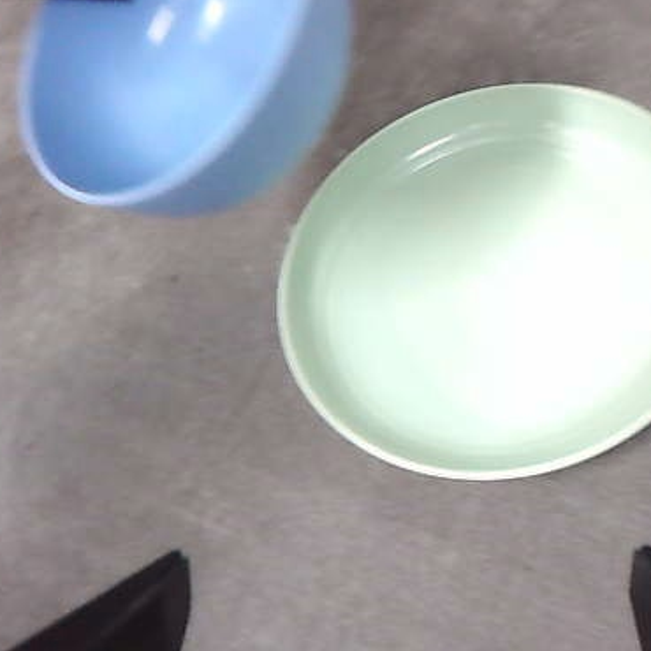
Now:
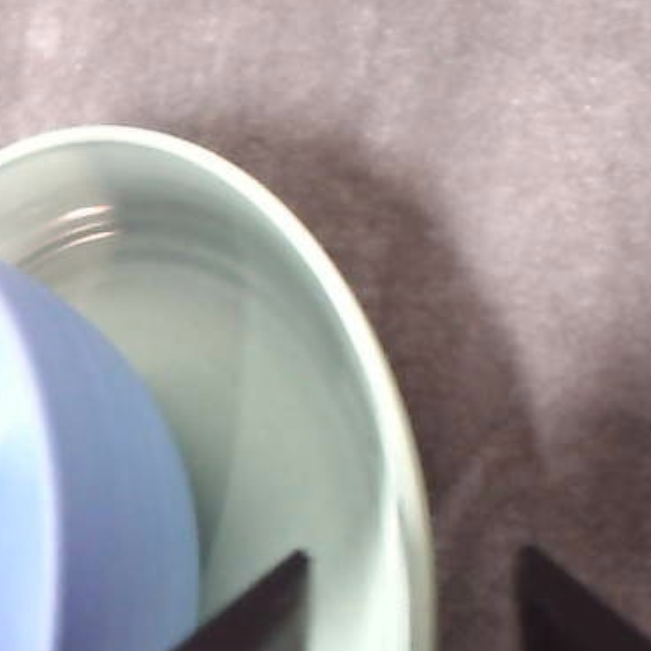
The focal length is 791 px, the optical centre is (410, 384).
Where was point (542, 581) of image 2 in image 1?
on the gripper
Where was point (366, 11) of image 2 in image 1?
[417, 75]
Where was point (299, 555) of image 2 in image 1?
on the gripper
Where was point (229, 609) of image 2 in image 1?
on the gripper
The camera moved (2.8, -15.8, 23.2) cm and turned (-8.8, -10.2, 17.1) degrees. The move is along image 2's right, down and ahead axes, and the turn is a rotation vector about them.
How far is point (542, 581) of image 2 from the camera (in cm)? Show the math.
In image 1: it moves with the camera, so can't triangulate
Depth by eye ≈ 10.8 cm
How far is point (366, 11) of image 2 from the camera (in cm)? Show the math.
In image 1: (417, 75)
Lens distortion: small
With the camera's turn undone = (417, 75) rotated by (8.8, 10.2, -17.1) degrees = (445, -85)
Shift in y = -85 - 11 = -96 px
Pixels from centre = -85 - 384 = -469 px
Depth = (focal length × move down - pixels from centre × move ahead) / shift = (791 × (-15.8) - (-469) × 23.2) / (-96) = (-12497.8 - (-10880.8)) / (-96) = -1617 / (-96) = 16.8 cm
